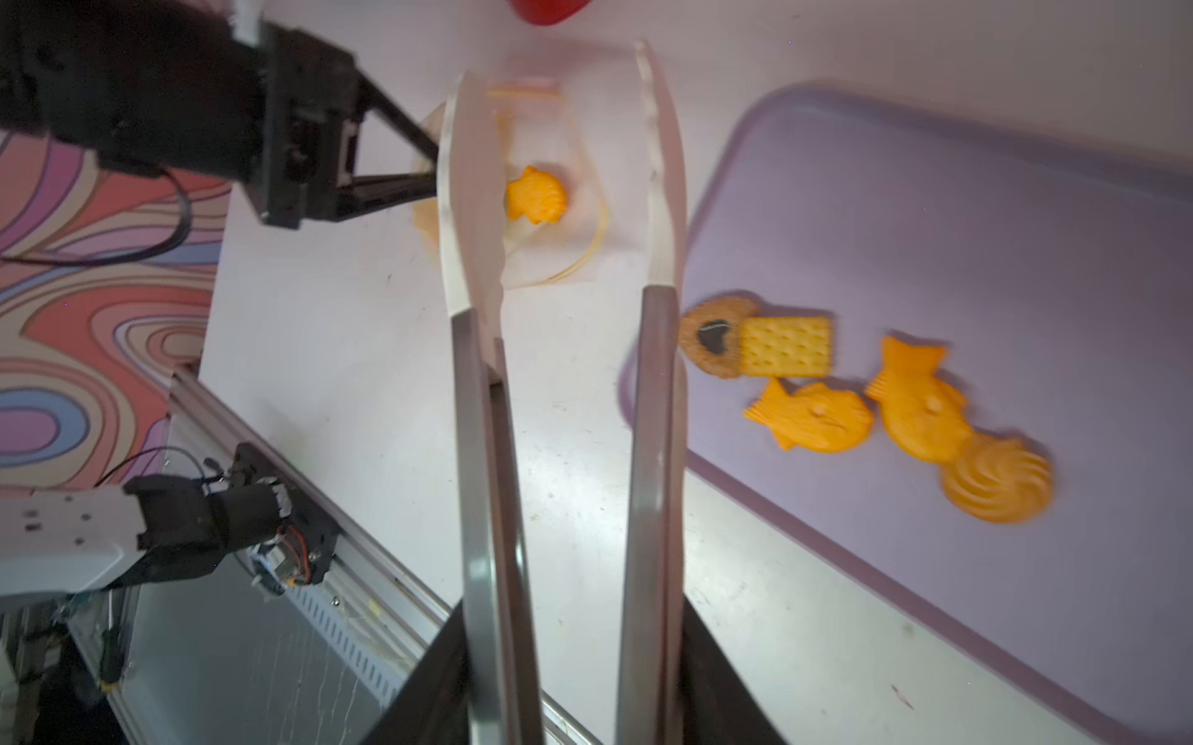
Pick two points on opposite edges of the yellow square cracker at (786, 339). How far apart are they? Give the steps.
Physical span ~ 3.3 cm
Endpoints: (786, 318), (786, 376)
Apparent span = 376 - 318 = 58 px
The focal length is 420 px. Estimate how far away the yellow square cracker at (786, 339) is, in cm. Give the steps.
Distance from the camera = focal length * physical span / apparent span = 420 * 3.3 / 58 = 23.9 cm
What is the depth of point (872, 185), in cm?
24.2
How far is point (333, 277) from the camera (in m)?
0.458
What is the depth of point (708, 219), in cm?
28.2
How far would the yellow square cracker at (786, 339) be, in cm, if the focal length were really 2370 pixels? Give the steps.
Distance from the camera = focal length * physical span / apparent span = 2370 * 3.3 / 58 = 134.8 cm
